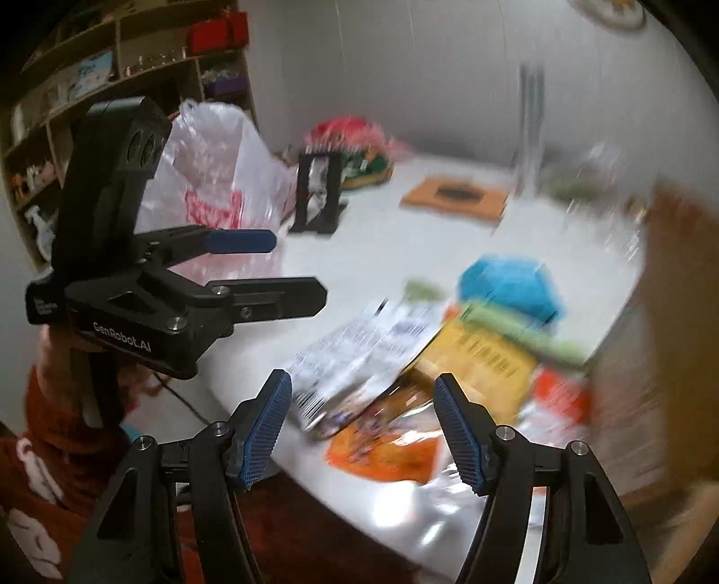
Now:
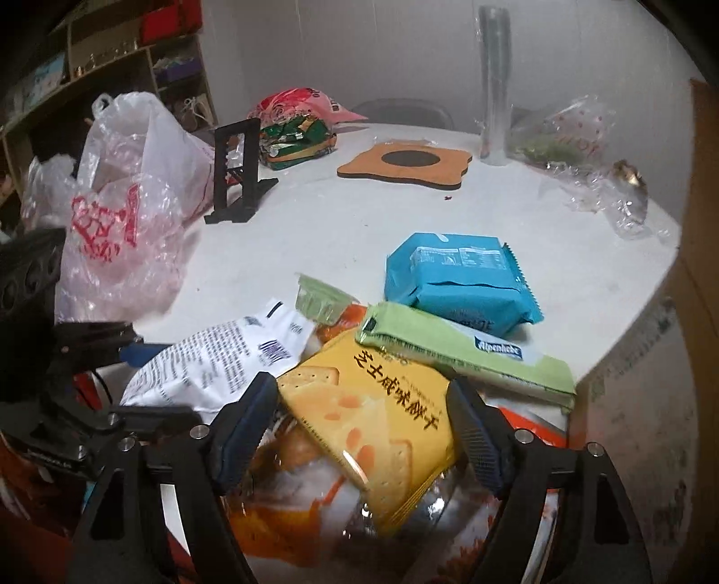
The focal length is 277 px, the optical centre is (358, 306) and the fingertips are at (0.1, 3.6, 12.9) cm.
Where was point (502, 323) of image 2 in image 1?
[543, 316]
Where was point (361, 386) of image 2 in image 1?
[470, 356]
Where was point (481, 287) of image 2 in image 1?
[531, 292]
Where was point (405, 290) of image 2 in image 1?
[481, 294]
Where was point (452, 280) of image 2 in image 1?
[513, 287]
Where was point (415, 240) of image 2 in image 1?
[484, 260]
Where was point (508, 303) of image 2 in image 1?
[547, 303]
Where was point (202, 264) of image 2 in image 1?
[297, 267]
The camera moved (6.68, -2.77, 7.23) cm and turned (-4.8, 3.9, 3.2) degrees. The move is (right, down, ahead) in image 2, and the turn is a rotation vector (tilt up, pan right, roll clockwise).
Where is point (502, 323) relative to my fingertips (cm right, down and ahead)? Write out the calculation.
Match in image 1: (543, 316)
Lens distortion: large, but it mostly cancels out here
Without the rotation = (543, 316) rotated by (4.8, -3.9, -3.2) degrees = (517, 283)
Shift in y = 283 − 323 = -40 px
Pixels from centre = 283 − 306 = -23 px
Depth = (focal length × move down − pixels from centre × move ahead) / shift = (277 × (-2.77) − (-23) × 7.23) / (-40) = (-767.29 − (-166.29)) / (-40) = -601 / (-40) = 15.0 cm
Right of the camera ≈ 8.6 cm
Down from the camera ≈ 1.0 cm
Offset = (right, down, depth) − fingertips = (8.6, 1.0, 15.0) − (0.1, 3.6, 12.9) = (8.5, -2.6, 2.1) cm
Between the fingers? no
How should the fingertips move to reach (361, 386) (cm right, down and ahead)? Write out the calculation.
Match in image 1: (470, 356)
Lens distortion: too large to triangulate
Depth ≈ 12.2 cm
Right of the camera = (x − centre x) × depth / focal length = (361 − 358) × 12.2 / 277 = 0.1 cm
Down from the camera = (y − centre y) × depth / focal length = (386 − 306) × 12.2 / 277 = 3.5 cm
Offset = (right, down, depth) − fingertips = (0.1, 3.5, 12.2) − (0.1, 3.6, 12.9) = (0.0, -0.1, -0.7) cm
Between the fingers? yes
